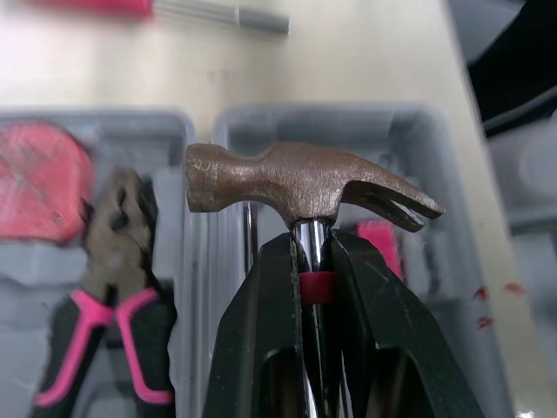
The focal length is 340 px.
Measure how far the surface at <94, 122> and the surface at <451, 178> are from each other. [cm] Roughly is fine. approx. 17cm
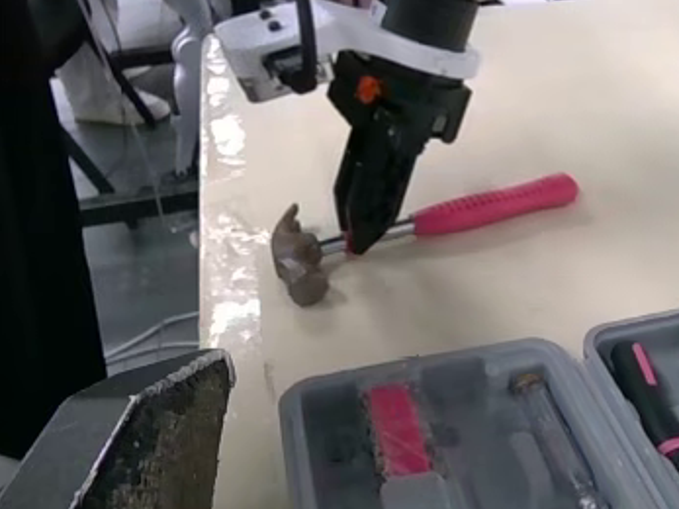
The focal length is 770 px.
Measure how far the surface at <392, 290> and the surface at <466, 459> are from each other. [cm] Roughly is fine. approx. 13cm
